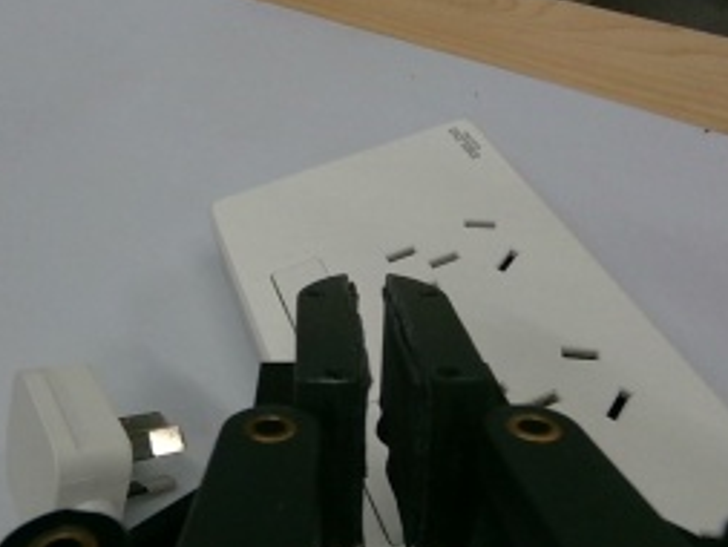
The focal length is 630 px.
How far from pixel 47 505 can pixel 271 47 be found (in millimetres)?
211

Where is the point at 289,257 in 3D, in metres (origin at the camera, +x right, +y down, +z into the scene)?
(-0.020, -0.004, 0.165)

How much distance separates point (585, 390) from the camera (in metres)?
0.14

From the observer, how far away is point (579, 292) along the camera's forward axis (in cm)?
15.4

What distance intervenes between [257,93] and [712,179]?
0.17m

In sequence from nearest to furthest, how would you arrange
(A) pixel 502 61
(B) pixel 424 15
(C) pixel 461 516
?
(C) pixel 461 516, (A) pixel 502 61, (B) pixel 424 15

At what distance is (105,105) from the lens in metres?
0.25

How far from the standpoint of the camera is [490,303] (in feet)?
0.50

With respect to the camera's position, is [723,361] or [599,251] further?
[599,251]

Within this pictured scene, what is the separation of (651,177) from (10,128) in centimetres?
24.3

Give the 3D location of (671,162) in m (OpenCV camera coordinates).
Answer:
(0.101, -0.036, 0.216)

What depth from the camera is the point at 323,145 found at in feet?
0.76

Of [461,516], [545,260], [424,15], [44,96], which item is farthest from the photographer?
[424,15]

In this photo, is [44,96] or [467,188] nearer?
[467,188]

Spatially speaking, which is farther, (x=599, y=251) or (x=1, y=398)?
(x=599, y=251)

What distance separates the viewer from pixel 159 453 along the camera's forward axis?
143 mm

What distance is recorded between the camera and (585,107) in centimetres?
23.5

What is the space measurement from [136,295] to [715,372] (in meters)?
0.16

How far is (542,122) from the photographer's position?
0.759 ft

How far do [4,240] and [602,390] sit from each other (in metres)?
0.19

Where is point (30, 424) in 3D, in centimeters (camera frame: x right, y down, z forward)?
(-7.2, 3.3, 12.9)

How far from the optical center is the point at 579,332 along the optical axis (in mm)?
147

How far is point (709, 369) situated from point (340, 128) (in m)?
0.14
